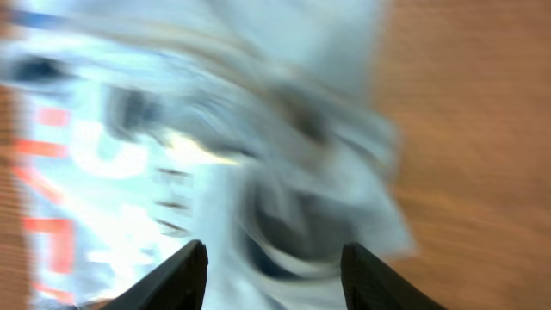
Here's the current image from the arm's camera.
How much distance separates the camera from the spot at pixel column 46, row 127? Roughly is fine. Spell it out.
One hundred fifty-three millimetres.
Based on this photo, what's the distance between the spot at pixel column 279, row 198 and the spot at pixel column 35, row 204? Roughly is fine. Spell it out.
One hundred forty-one millimetres.
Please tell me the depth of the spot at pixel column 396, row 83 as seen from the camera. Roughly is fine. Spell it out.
One hundred sixty-one millimetres.
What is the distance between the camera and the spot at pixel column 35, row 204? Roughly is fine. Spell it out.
One hundred fifty-nine millimetres.
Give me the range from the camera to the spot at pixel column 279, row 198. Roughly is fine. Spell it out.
One hundred seventy-five millimetres.
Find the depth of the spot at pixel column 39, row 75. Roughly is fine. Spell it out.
One hundred forty-seven millimetres.
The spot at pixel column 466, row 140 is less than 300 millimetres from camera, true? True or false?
True.
